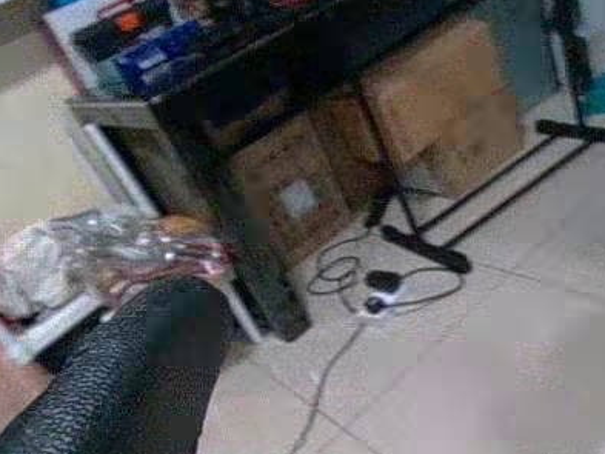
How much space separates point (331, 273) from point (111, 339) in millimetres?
1733

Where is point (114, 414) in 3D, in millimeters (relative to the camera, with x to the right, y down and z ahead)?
(-20, 20, 68)

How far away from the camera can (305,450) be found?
128.0 cm

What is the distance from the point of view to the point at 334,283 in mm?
1746

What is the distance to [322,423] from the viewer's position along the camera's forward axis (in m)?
1.316

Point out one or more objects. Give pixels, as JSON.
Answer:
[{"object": "black table", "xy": [324, 22]}]

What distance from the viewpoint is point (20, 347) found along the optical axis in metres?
1.655

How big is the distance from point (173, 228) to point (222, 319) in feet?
4.695

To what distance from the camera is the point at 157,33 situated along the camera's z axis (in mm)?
1709

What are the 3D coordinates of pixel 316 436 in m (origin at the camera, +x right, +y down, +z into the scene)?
(0.032, 0.438, 1.296)

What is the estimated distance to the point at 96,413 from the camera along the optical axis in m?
0.067

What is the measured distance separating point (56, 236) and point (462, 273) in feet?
3.334

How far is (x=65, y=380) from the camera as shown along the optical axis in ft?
0.233

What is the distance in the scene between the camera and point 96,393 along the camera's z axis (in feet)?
0.222
